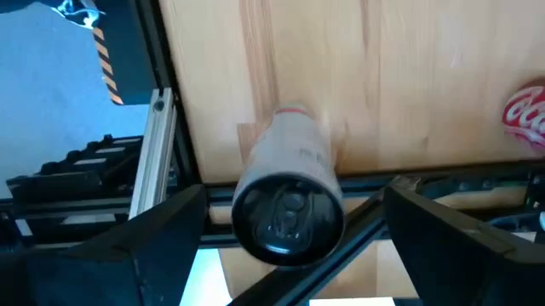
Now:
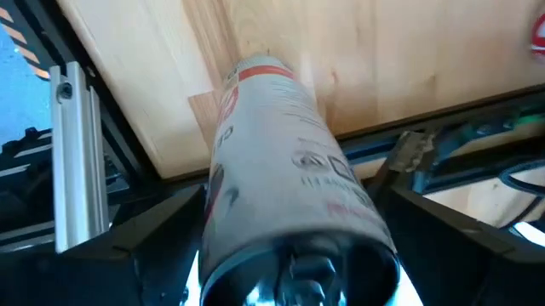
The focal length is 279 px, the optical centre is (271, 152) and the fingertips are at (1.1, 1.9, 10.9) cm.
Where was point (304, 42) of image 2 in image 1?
[325, 99]
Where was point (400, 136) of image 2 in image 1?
[393, 179]
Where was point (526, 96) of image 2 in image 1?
[504, 164]
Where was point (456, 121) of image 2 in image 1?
[441, 175]
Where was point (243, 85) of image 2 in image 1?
[277, 115]
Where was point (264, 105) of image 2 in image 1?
[289, 125]
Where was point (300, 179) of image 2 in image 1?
[298, 155]
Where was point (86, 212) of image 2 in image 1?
[154, 191]
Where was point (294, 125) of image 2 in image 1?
[303, 138]
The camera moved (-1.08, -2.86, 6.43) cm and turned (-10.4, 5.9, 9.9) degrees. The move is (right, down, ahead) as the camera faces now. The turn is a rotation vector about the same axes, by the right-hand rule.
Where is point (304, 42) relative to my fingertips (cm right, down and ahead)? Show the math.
Same point in image 1: (325, 99)
Lens distortion: small
With the camera's turn undone = (325, 99) rotated by (10.4, -5.9, -9.9) degrees = (283, 39)
Disparity in x = 283 - 304 = -21 px
Pixels from centre = 283 - 271 = 12 px
Depth = (focal length · move right - pixels from centre · move ahead) / disparity = (279 · (-1.08) - 12 · 6.43) / (-21) = (-301.32 - 77.16) / (-21) = -378.48 / (-21) = 18.0 cm
Right of the camera = (x - centre x) · depth / focal length = (304 - 271) · 18.0 / 279 = 2.1 cm
Down from the camera = (y - centre y) · depth / focal length = (42 - 152) · 18.0 / 279 = -7.1 cm
From the fingertips = (right, down, depth) - fingertips = (2.1, -7.1, 18.0) - (1.1, 1.9, 10.9) = (1.0, -9.0, 7.1) cm
Would closing now pinch that exact spot? no
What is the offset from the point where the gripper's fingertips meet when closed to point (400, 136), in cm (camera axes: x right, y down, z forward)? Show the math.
Same point in image 1: (393, 179)
Lens distortion: small
With the camera's turn undone = (393, 179) rotated by (10.4, -5.9, -9.9) degrees = (359, 110)
Disparity in x = 359 - 400 = -41 px
Pixels from centre = 359 - 271 = 88 px
Depth = (focal length · move right - pixels from centre · move ahead) / disparity = (279 · (-1.08) - 88 · 6.43) / (-41) = (-301.32 - 565.84) / (-41) = -867.16 / (-41) = 21.2 cm
Right of the camera = (x - centre x) · depth / focal length = (400 - 271) · 21.2 / 279 = 9.8 cm
Down from the camera = (y - centre y) · depth / focal length = (136 - 152) · 21.2 / 279 = -1.2 cm
From the fingertips = (right, down, depth) - fingertips = (9.8, -1.2, 21.2) - (1.1, 1.9, 10.9) = (8.7, -3.1, 10.3) cm
Would closing now pinch that exact spot? no
